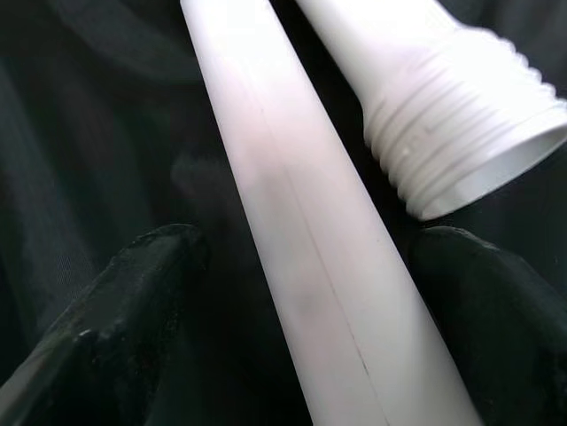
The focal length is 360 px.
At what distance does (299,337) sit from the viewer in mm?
83

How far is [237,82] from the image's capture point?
10.8 centimetres

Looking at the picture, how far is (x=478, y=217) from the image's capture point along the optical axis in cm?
11.0

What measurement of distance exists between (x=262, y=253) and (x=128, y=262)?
3.5 cm

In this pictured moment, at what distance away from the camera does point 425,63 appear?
91 millimetres

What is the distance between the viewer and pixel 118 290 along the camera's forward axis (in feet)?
0.202

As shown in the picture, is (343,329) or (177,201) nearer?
(343,329)

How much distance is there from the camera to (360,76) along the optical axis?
110 millimetres

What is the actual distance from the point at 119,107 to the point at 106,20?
1.65 inches

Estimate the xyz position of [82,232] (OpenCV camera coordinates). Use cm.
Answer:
(-6.3, 0.8, 11.4)

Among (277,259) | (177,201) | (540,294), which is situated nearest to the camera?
(540,294)

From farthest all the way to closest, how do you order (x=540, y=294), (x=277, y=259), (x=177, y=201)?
(x=177, y=201), (x=277, y=259), (x=540, y=294)

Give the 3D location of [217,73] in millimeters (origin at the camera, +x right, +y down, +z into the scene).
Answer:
(-20, -42, 112)

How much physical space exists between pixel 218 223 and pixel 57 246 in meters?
0.050

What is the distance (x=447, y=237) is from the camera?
8.6cm

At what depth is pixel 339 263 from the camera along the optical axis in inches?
3.24

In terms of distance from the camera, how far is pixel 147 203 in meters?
0.119

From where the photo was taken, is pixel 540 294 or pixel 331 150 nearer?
pixel 540 294

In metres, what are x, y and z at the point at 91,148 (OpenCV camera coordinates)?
(-0.066, -0.021, 0.124)

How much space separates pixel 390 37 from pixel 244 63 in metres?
0.043

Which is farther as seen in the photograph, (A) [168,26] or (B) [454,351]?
(A) [168,26]

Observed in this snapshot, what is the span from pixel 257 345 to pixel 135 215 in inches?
2.26

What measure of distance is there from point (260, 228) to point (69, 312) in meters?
0.048
